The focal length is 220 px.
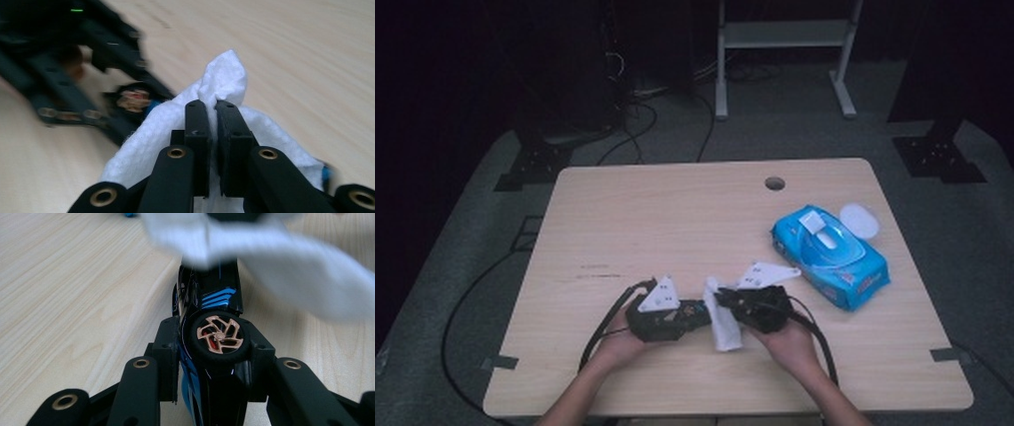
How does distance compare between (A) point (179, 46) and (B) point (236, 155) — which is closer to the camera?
(B) point (236, 155)

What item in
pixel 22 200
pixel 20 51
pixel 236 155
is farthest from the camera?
pixel 22 200

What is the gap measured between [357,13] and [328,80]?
0.557 feet

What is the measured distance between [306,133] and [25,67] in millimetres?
212

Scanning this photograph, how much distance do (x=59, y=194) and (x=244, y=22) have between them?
29.1cm

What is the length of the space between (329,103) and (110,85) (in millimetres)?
222

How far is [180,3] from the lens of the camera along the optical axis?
13.70 inches

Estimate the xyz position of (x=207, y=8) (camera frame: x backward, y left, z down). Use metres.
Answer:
(-0.335, -0.031, -0.151)

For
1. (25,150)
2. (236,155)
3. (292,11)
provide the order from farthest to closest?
(292,11) → (25,150) → (236,155)

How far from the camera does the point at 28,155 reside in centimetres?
18.4

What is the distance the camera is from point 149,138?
8.6 centimetres

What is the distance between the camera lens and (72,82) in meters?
0.13

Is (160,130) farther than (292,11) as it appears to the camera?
No

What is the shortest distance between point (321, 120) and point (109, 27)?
0.20 meters

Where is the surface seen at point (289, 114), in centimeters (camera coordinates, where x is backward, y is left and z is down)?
(-20.7, -9.6, 0.7)

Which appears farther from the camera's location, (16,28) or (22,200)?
(22,200)

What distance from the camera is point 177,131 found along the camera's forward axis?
0.09 metres

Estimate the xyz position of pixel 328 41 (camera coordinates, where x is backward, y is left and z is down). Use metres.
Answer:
(-0.277, -0.179, -0.083)

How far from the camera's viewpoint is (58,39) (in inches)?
5.27

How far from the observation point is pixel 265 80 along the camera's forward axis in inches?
9.23

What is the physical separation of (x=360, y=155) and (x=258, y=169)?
17.0 cm

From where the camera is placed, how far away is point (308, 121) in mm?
201

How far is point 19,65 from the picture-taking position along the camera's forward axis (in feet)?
0.39
